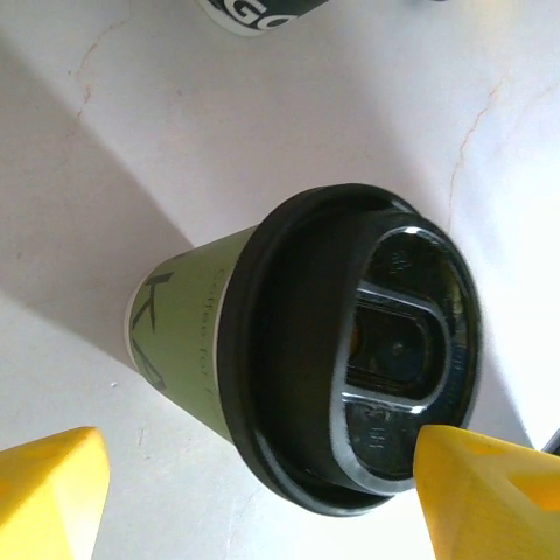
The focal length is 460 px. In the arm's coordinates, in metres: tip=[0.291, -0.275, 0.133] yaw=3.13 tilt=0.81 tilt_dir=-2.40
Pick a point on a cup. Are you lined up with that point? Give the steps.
Cup: pixel (195, 338)
Spot straight below the gripper: (232, 439)
Error right in the image ~ 0.006 m, ignoring height (the point only appears left of the landing spot because of the viewpoint)
Error up in the image ~ 0.021 m
Image right, in the arm's axes = (cos(yaw), sin(yaw)) = (cos(3.13), sin(3.13)) = (-1.000, 0.012)
Image up, in the arm's axes = (-sin(yaw), cos(yaw)) = (-0.012, -1.000)
Move = error right * image right + error up * image up = 0.006 * (-1.000, 0.012) + 0.021 * (-0.012, -1.000) = (-0.006, -0.021) m
Target = tip + move = (0.291, -0.275) + (-0.006, -0.021) = (0.285, -0.296) m
Length of the move = sqrt((-0.006)**2 + (-0.021)**2) = 0.022 m
Lined up (within 0.02 m)? 0.022 >= 0.02, so no
